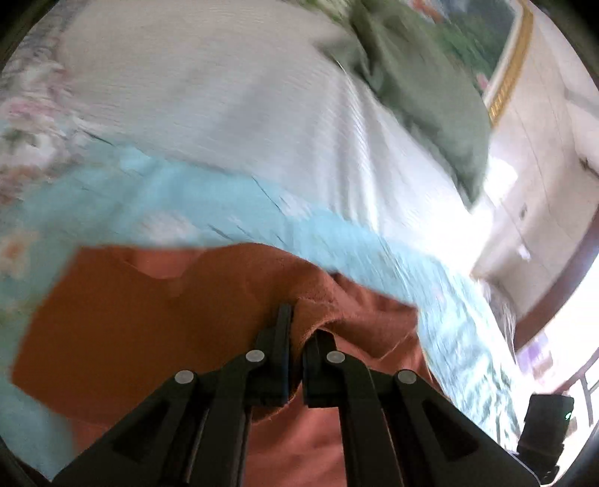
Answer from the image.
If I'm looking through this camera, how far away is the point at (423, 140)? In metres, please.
Looks like 0.42 metres.
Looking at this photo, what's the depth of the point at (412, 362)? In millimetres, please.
Estimated at 288 millimetres.
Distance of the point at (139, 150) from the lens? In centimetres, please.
About 31 centimetres from the camera.
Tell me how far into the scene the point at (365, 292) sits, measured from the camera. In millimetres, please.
352 millimetres or so.
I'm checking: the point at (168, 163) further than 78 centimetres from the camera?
No
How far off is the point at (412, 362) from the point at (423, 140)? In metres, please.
The distance is about 0.46 metres.
